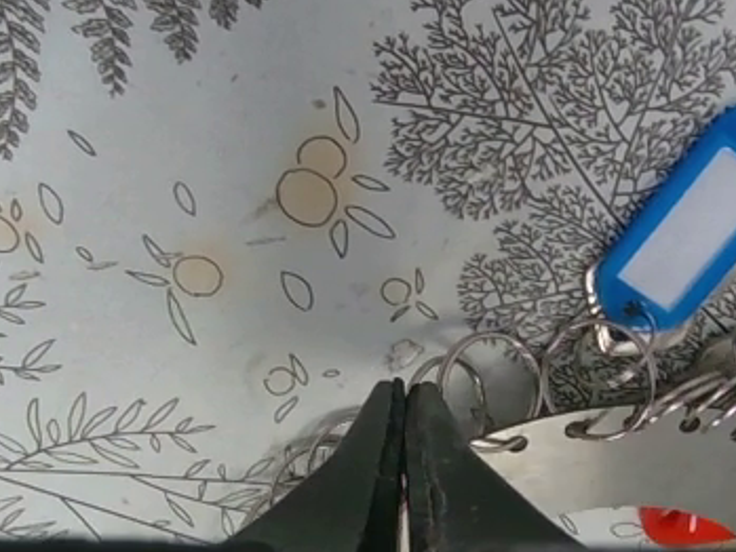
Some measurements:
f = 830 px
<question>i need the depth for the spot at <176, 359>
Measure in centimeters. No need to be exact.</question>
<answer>About 15 cm.</answer>
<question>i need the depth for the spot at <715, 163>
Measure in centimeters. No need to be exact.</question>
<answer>About 14 cm.</answer>
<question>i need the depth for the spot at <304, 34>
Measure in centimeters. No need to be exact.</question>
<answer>About 13 cm.</answer>
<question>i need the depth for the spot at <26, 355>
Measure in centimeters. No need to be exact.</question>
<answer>About 15 cm.</answer>
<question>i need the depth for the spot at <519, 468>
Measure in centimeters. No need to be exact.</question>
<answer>About 17 cm.</answer>
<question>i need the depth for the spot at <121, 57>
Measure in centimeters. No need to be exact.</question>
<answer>About 13 cm.</answer>
